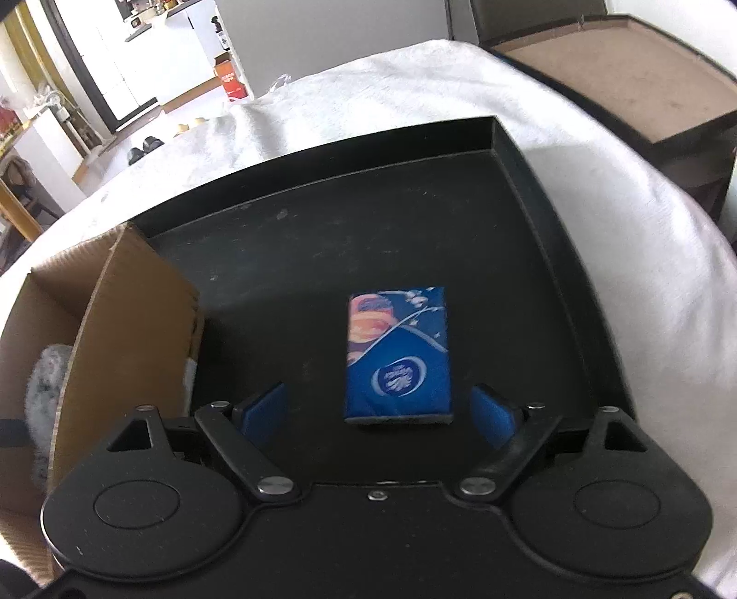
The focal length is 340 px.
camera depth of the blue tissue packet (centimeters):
15.6
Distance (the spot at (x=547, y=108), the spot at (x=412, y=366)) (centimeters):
29.1
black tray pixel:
(x=558, y=258)
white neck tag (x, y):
Not visible
